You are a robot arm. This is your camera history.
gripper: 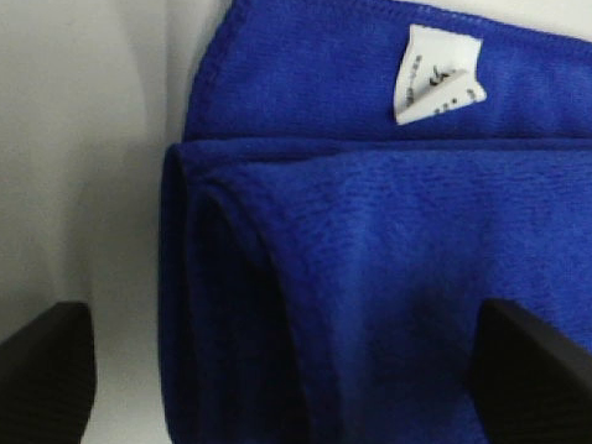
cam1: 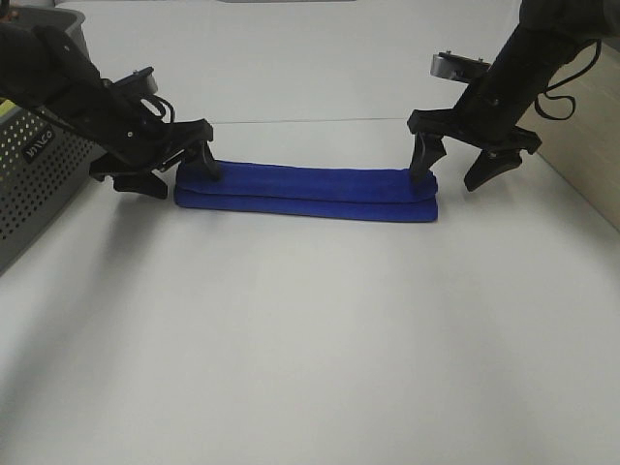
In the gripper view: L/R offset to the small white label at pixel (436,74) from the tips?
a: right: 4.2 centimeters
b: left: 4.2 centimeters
a
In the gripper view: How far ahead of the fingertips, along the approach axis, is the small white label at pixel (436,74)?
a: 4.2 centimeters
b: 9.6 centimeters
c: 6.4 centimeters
c
